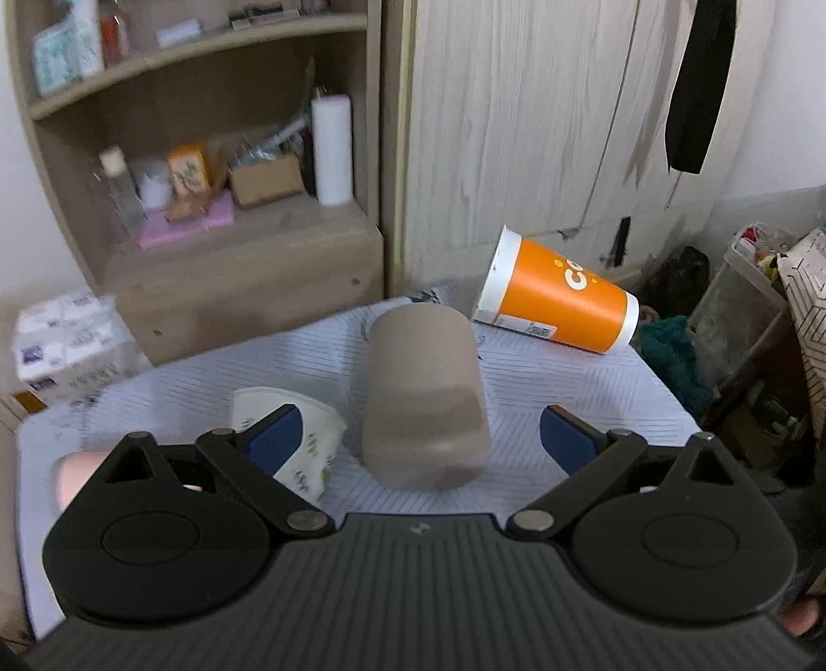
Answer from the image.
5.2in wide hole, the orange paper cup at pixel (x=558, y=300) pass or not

yep

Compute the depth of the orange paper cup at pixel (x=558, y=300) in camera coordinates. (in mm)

289mm

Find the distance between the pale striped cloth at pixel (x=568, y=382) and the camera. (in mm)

303mm

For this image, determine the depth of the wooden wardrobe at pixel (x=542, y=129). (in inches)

20.5in

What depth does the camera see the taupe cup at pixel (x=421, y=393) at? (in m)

0.205m

